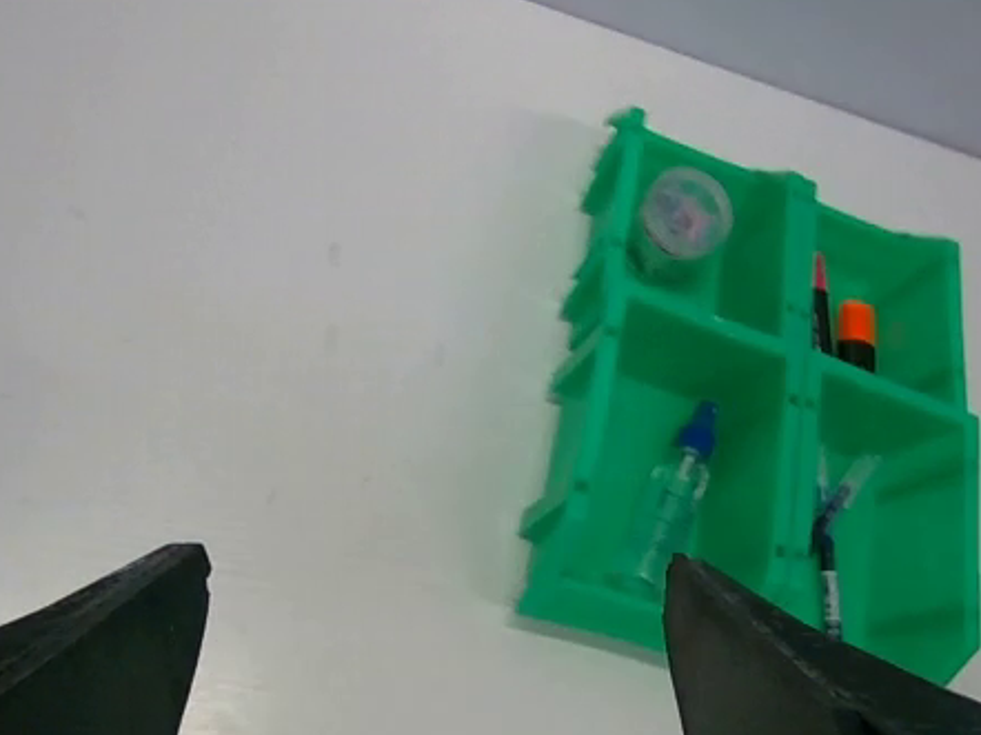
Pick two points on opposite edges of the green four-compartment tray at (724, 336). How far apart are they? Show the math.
Actual size ≈ 25.4 cm
Edges: (563, 363), (977, 442)
Apparent size = √((977 − 563)² + (442 − 363)²) = 421 px
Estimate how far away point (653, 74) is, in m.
0.659
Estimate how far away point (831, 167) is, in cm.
68.1
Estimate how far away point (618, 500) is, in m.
0.507
